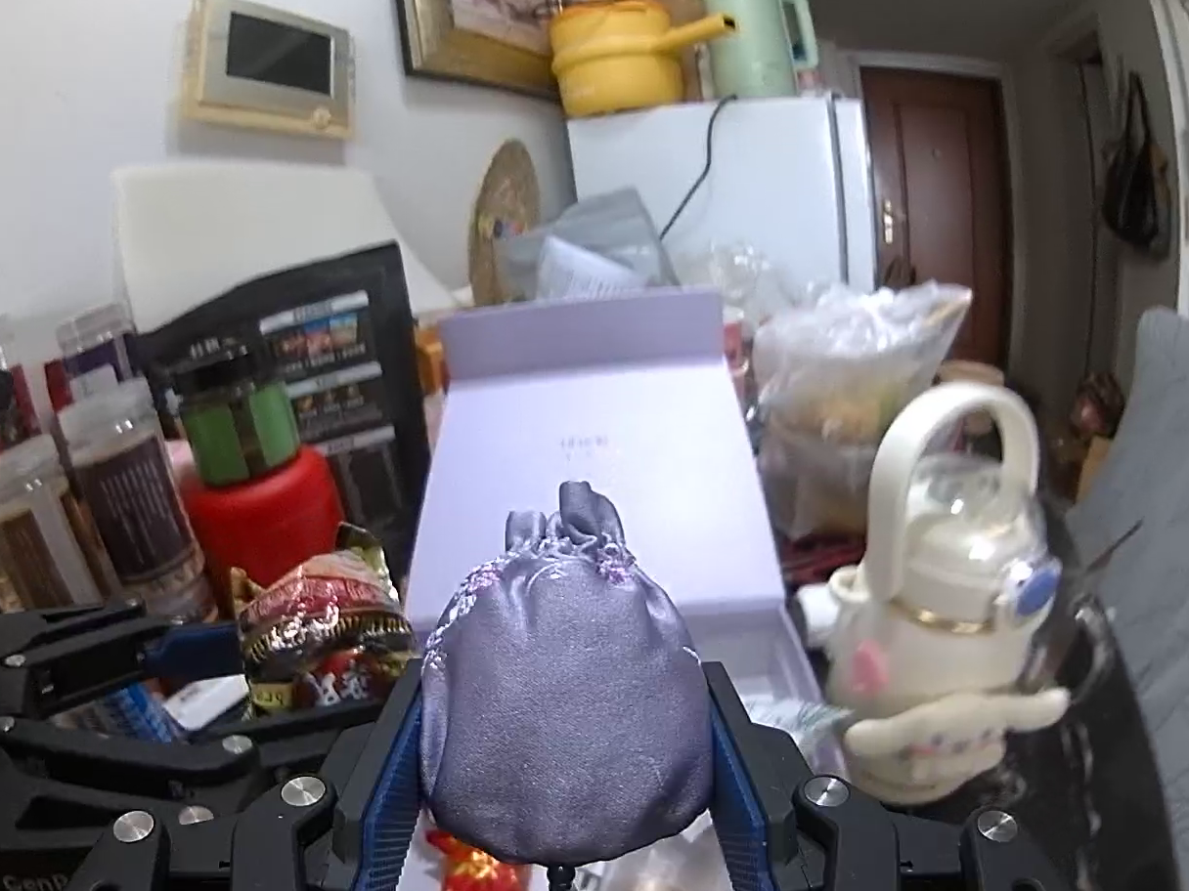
<question>The lilac pouch located at (564, 696) width? Tell me briefly.</question>
<answer>To grasp the lilac pouch located at (564, 696), the gripper must open about 1.9 in.</answer>
